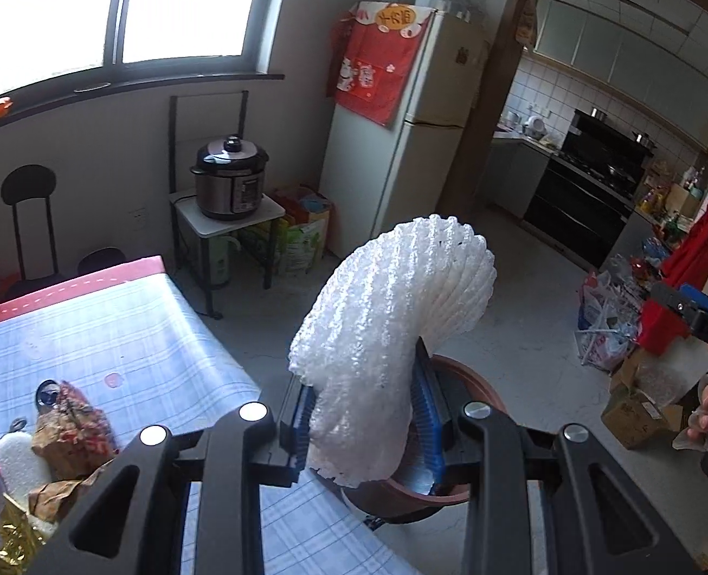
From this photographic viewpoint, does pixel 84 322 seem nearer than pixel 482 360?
Yes

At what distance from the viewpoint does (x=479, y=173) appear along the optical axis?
191.9 cm

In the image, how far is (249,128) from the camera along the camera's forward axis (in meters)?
1.373

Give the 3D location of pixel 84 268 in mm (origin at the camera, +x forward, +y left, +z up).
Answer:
(1025, 1092, 56)

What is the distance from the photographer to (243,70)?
1.262 m

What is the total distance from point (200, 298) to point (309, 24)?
1375mm

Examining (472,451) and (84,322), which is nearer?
(472,451)

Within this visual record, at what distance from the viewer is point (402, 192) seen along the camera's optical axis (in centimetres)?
148.7

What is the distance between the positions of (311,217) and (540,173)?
2229mm

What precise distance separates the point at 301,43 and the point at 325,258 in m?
1.152

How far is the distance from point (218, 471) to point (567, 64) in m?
3.514

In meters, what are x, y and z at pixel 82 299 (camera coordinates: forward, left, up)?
(0.419, 0.451, -0.028)

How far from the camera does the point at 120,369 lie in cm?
36.1

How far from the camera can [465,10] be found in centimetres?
104.5

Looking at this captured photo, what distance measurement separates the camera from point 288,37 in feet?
3.864

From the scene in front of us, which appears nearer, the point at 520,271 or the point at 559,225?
the point at 520,271

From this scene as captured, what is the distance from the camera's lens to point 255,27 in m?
1.157

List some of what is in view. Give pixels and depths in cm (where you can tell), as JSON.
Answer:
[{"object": "white foam fruit net", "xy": [390, 331]}, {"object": "brown bin", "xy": [482, 387], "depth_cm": 52.0}, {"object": "checked tablecloth", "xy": [146, 331], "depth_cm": 41.8}]
